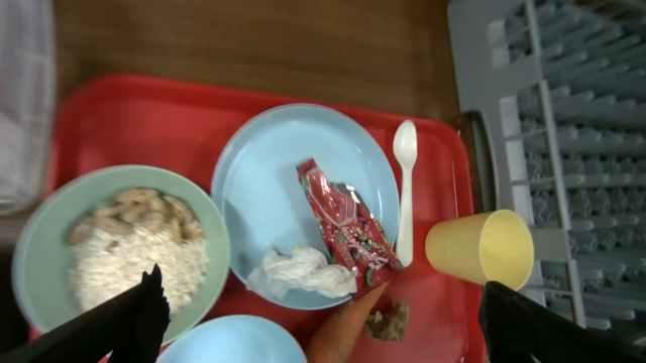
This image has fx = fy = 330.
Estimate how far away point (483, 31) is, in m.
0.395
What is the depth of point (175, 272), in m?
0.249
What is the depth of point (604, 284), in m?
0.483
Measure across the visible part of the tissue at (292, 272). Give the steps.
True span ≈ 8.7 cm
Edge pixels: (250, 273), (350, 272)
Apparent span = √((350 − 250)² + (273 − 272)²) = 100 px
